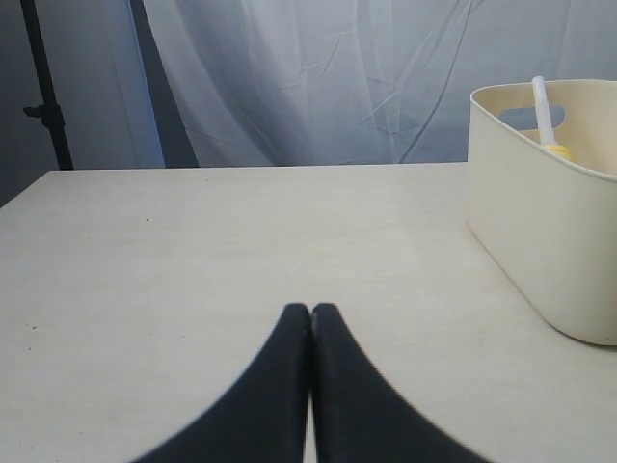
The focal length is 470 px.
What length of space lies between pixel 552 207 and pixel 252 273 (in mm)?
269

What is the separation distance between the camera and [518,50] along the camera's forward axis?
2.389 ft

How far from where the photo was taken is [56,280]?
1.545 feet

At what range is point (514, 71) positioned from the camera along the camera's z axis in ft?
2.441

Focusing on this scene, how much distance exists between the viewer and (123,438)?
0.315 m

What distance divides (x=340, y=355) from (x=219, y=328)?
0.330 metres

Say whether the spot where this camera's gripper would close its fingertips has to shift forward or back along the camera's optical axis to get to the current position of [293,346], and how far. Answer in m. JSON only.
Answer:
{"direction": "back", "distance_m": 0.027}

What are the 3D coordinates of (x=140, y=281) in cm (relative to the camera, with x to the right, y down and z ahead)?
(-16.2, 6.9, 46.4)

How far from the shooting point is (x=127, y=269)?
1.582 ft

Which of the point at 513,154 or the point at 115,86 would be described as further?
the point at 115,86

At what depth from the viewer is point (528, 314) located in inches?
15.74

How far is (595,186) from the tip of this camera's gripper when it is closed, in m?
0.265

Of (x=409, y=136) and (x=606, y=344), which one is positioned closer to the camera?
(x=606, y=344)

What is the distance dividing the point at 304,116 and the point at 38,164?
469mm

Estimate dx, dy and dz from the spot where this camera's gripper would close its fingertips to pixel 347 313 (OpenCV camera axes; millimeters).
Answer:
(34, 58, 290)

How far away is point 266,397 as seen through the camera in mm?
76

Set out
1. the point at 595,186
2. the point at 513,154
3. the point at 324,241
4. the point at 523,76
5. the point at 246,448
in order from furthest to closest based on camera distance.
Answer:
the point at 523,76
the point at 324,241
the point at 513,154
the point at 595,186
the point at 246,448

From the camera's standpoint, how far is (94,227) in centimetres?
56.0

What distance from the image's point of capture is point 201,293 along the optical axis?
1.450ft

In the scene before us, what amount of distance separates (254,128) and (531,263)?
0.573m

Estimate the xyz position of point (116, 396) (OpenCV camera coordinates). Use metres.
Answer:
(-0.137, 0.134, 0.345)

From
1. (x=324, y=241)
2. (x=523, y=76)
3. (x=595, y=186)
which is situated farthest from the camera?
(x=523, y=76)

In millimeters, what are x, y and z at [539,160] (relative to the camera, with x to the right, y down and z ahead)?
(170, -36, 350)

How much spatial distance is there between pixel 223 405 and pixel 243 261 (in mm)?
414

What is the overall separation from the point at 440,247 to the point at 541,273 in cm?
12.8

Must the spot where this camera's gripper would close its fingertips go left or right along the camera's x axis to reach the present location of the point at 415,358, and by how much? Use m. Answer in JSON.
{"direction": "right", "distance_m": 0.081}

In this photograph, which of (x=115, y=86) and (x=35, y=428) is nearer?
(x=35, y=428)
